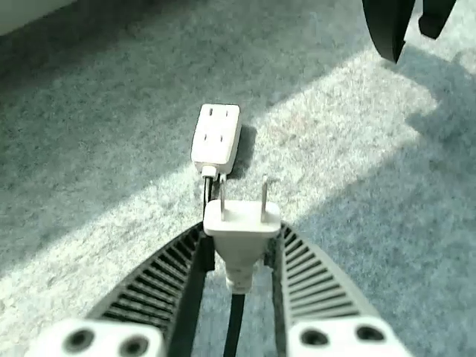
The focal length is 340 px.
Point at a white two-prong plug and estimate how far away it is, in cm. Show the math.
Position in the image: (240, 226)
Edge pixels: (209, 235), (276, 235)
Apparent span = 276 - 209 = 67 px
Physical span ≈ 2.3 cm
Depth = focal length · physical span / apparent span = 340 · 2.3 / 67 = 11.7 cm
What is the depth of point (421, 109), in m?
0.261
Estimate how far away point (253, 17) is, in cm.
33.7
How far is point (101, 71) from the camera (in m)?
0.322
